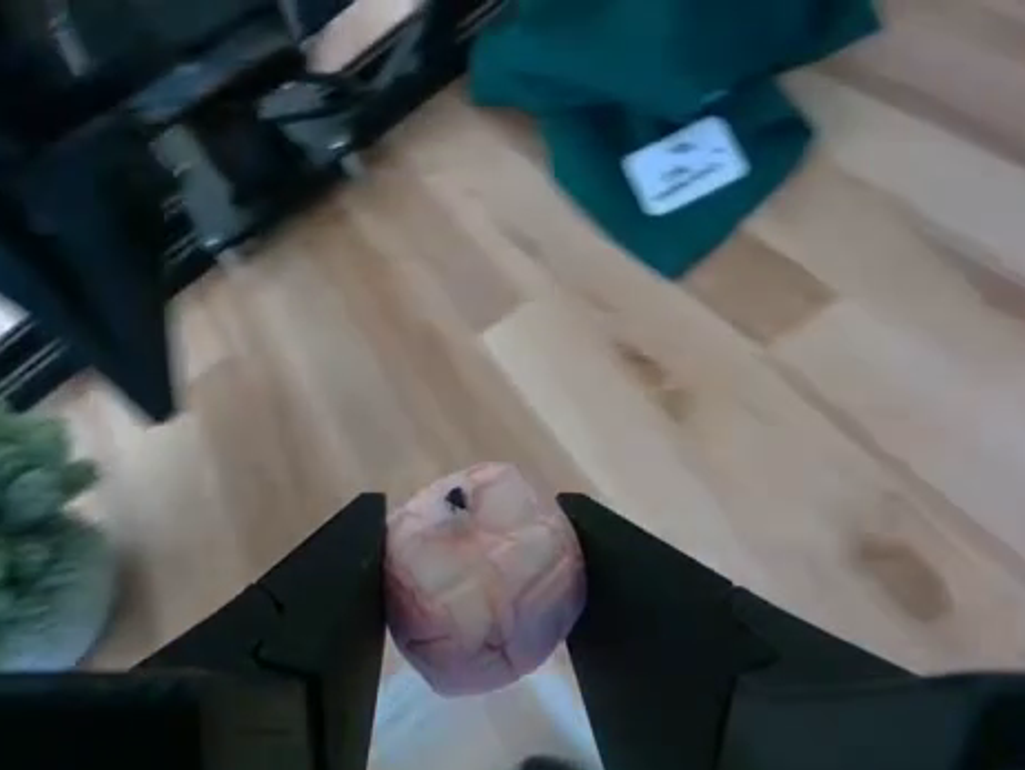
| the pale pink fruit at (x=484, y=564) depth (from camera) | 88 mm |
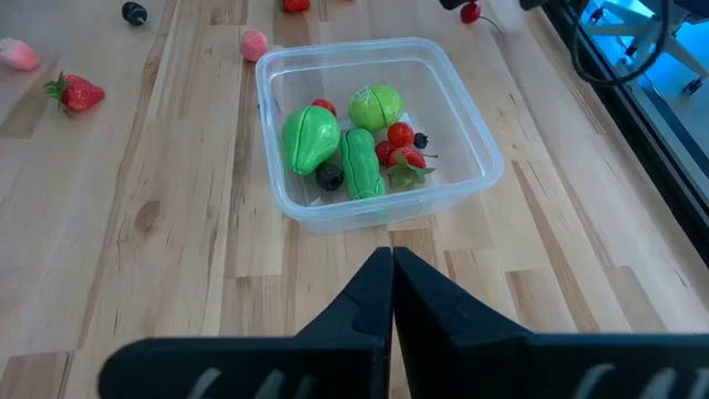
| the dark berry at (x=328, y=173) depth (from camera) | 315 mm |
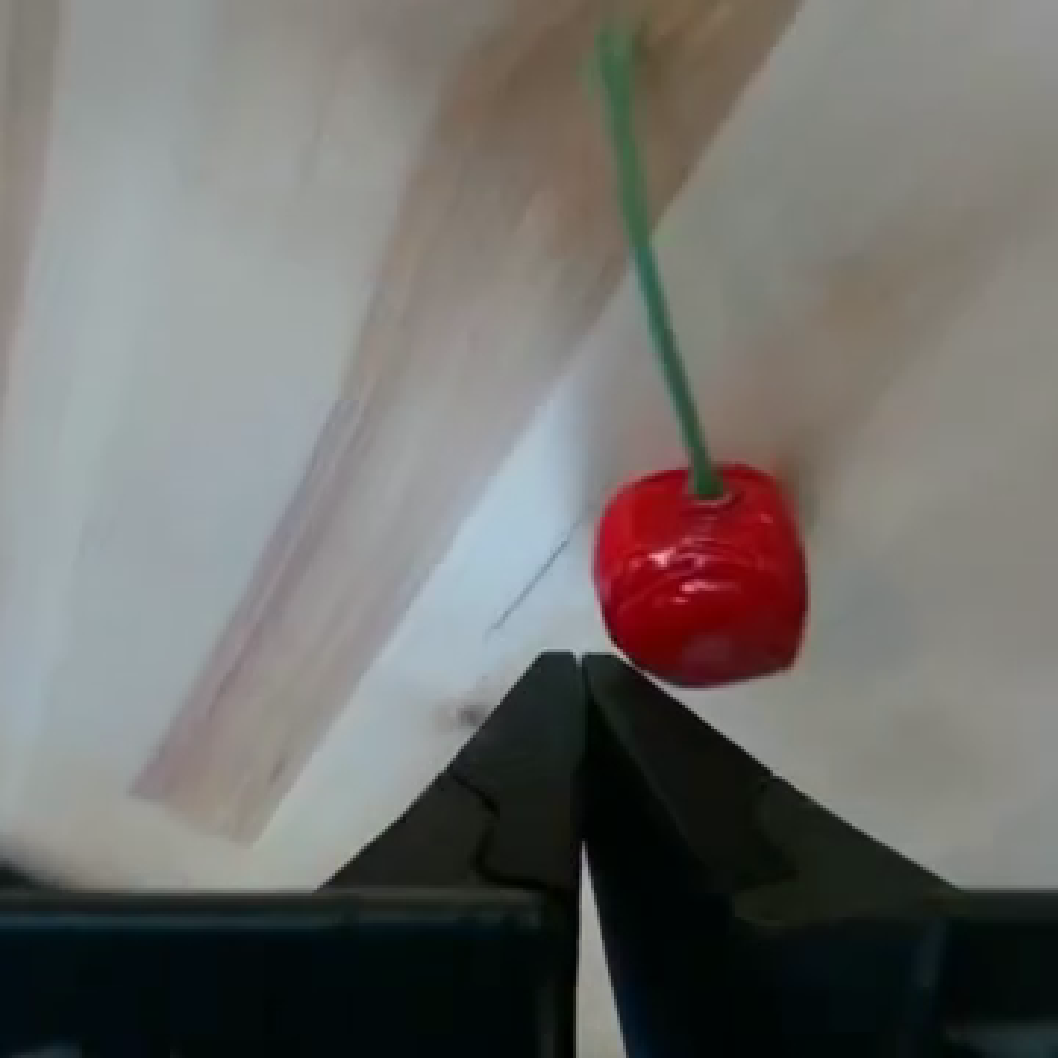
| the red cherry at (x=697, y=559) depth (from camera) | 96 mm |
